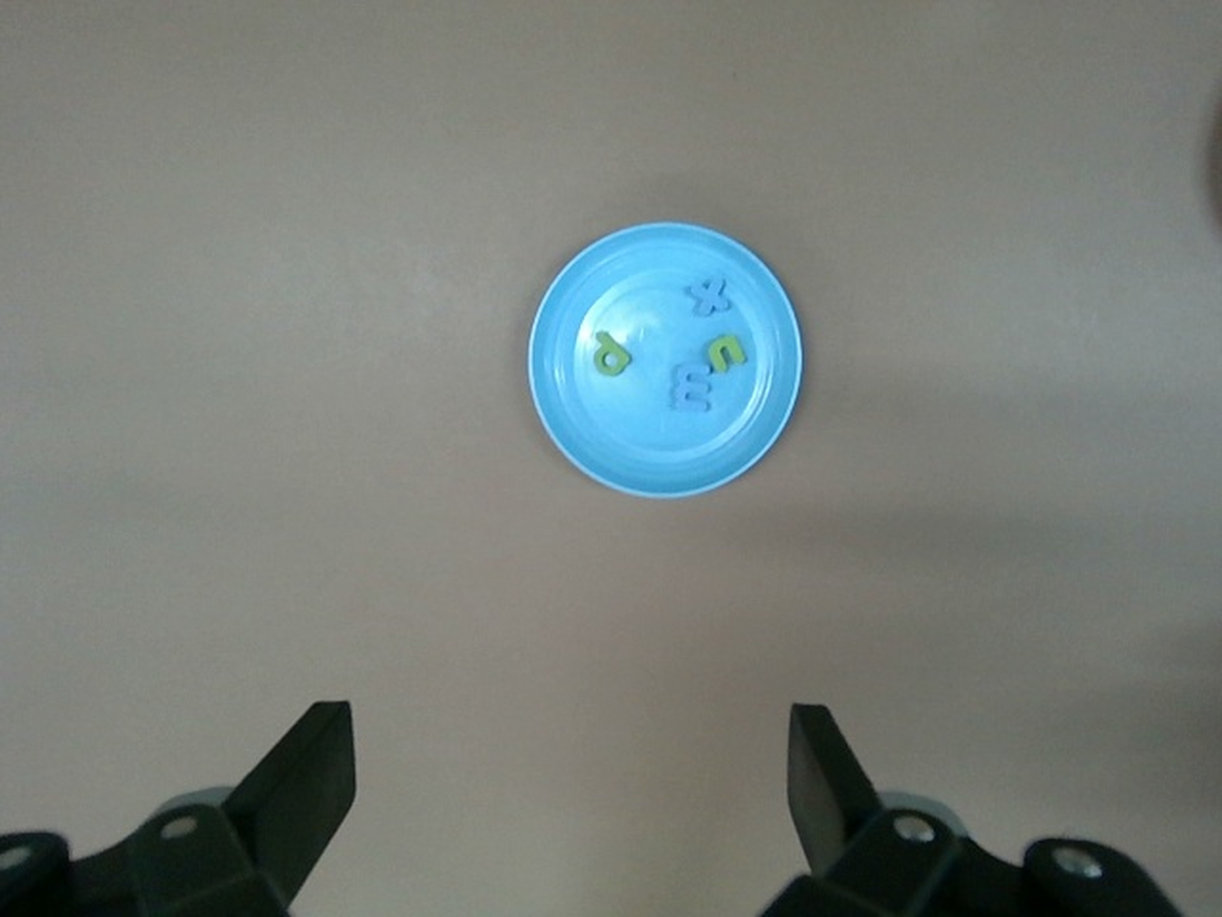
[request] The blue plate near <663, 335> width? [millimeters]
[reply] 199 millimeters.
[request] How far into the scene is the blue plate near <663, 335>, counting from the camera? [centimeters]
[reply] 55.9 centimeters.
